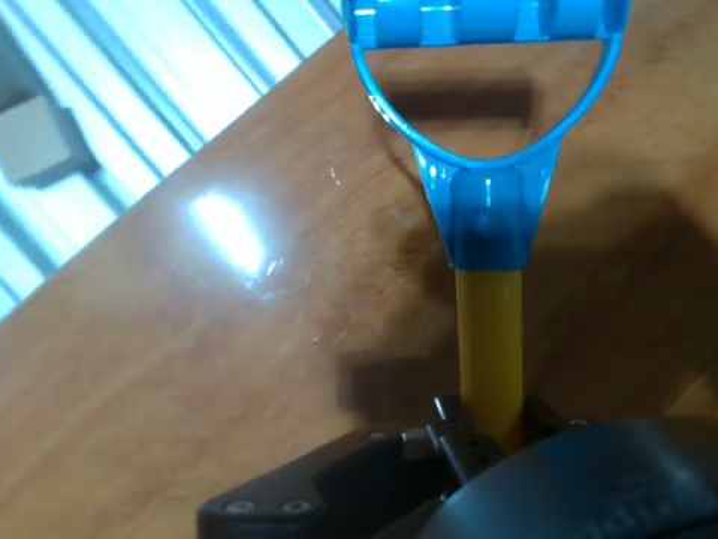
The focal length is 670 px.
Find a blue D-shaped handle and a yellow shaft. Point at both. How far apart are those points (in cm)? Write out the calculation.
Blue D-shaped handle: pixel (485, 192), depth ≈ 15.2 cm
Yellow shaft: pixel (488, 289), depth ≈ 15.7 cm
Difference across the image ≈ 2.2 cm
Depth difference = 15.7 − 15.2 = 0.5 cm
Straight-line distance = √(difference across the image² + depth difference²) = √(2.2² + 0.5²) = 2.3 cm
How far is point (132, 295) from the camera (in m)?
0.33
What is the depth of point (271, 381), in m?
0.34
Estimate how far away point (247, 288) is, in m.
0.33
